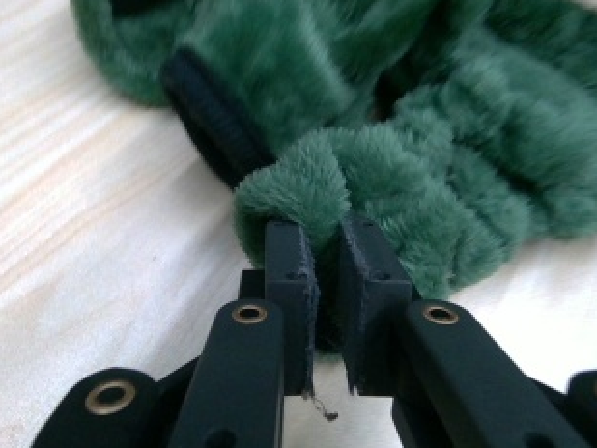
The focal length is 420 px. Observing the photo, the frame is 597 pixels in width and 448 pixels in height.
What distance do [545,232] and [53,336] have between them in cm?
14.2

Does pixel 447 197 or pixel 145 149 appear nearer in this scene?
pixel 447 197

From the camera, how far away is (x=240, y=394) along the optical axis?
53 millimetres

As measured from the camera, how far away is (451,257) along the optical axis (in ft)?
0.31

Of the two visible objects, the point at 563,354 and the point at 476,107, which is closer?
the point at 476,107

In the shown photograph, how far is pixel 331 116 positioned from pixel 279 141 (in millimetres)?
15

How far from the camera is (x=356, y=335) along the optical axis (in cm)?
7.6

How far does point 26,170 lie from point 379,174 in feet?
0.38

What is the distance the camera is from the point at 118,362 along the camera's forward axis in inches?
4.26

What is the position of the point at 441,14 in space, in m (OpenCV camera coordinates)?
(0.037, -0.054, 0.108)

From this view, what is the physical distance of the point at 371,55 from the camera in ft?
0.35

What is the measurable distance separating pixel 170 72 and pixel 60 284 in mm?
67

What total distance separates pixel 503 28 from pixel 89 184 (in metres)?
0.14

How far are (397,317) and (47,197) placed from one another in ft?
0.38

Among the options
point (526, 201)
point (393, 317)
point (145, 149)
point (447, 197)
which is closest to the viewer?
point (393, 317)

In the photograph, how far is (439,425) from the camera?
62mm

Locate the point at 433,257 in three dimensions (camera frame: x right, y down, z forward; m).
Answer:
(0.029, 0.007, 0.092)

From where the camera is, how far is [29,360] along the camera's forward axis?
106mm

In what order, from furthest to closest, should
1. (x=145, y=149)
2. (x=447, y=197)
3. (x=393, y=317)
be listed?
(x=145, y=149)
(x=447, y=197)
(x=393, y=317)

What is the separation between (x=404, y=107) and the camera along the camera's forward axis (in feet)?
0.34

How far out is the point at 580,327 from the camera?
5.12 inches

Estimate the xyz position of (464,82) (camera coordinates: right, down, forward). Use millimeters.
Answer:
(39, -34, 100)

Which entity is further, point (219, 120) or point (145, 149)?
point (145, 149)
